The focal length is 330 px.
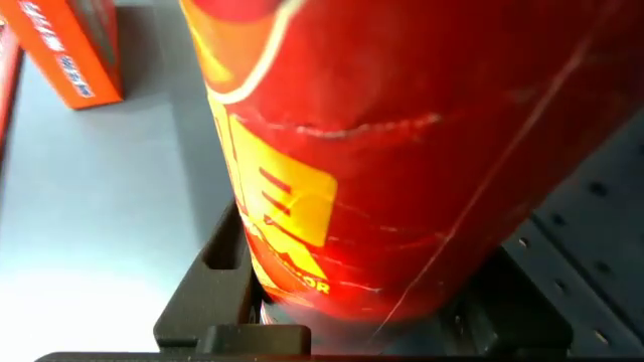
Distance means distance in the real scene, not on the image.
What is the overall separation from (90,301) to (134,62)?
0.757 ft

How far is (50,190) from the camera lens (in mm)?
236

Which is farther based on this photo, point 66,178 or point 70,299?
point 66,178

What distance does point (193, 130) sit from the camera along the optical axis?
28.1 centimetres

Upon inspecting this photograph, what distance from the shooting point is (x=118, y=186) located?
0.24 meters

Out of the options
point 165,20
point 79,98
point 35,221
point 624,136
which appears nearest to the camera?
point 624,136

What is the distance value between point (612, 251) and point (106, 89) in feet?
1.14

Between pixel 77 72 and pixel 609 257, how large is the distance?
352 millimetres

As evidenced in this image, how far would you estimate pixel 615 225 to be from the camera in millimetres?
135

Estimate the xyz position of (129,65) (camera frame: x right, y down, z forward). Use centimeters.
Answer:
(-18.7, -11.2, 31.9)

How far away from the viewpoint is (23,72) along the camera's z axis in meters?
0.30

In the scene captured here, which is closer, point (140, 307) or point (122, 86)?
point (140, 307)

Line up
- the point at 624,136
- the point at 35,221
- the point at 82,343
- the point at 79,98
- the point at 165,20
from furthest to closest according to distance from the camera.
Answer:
the point at 165,20 → the point at 79,98 → the point at 35,221 → the point at 82,343 → the point at 624,136

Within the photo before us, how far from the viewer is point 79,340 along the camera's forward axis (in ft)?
0.61

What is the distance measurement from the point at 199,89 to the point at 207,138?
0.06 metres

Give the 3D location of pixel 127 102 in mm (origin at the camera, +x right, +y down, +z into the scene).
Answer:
(-173, -70, 291)

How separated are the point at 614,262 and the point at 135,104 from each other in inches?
13.53

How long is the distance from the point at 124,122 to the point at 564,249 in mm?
322

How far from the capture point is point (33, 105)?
28.1 centimetres

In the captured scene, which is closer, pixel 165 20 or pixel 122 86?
pixel 122 86

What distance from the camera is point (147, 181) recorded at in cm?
24.8

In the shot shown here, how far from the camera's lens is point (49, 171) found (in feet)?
0.80

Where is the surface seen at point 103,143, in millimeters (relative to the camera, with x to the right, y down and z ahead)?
(-176, -30, 263)
